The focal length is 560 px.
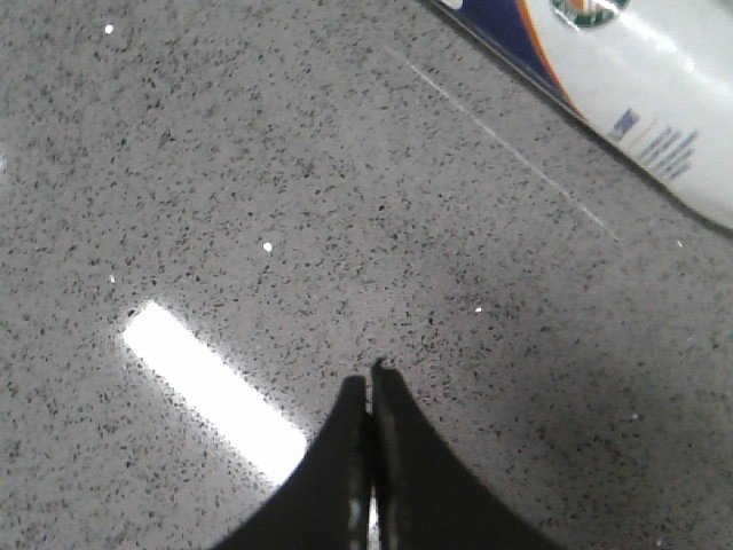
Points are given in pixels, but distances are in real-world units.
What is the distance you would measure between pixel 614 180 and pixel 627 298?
5.7 cm

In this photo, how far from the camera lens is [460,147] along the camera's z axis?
0.921 feet

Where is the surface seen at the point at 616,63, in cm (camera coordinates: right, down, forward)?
(10.0, -7.8, 22.4)

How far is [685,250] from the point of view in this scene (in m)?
0.26

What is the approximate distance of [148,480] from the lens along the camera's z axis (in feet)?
0.84

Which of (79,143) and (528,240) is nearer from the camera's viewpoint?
(528,240)

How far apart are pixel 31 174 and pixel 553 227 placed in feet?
0.86

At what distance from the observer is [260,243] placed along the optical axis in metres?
0.28

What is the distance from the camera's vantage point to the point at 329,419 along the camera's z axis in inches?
3.68

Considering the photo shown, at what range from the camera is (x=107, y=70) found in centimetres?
30.0

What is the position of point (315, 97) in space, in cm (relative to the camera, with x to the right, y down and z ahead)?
(-2.4, -8.4, 29.0)

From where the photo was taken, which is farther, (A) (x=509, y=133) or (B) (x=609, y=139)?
(A) (x=509, y=133)

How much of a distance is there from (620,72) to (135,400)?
253 mm

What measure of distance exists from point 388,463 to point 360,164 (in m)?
0.21

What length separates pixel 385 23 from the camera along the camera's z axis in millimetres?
297

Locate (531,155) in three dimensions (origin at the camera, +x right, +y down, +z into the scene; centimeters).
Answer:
(8.3, -5.2, 27.8)

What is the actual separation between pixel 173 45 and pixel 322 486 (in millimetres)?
285

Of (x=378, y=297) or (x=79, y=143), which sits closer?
(x=378, y=297)

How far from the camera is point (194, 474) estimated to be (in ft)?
0.84

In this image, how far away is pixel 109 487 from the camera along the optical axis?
25.6 cm

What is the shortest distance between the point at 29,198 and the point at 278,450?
17.9cm
